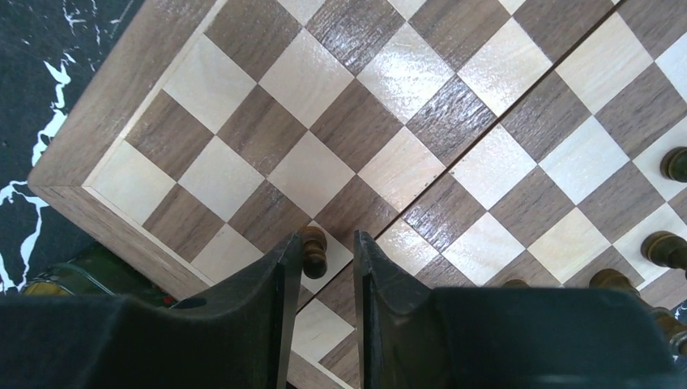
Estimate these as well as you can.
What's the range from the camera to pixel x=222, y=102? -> about 15.5 centimeters
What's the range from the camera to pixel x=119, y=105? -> about 15.6 centimeters
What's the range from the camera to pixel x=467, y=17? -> about 14.3 centimeters
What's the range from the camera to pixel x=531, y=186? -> about 16.4 centimeters
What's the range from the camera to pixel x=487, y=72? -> about 14.9 centimeters
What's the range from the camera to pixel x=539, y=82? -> about 15.0 centimeters
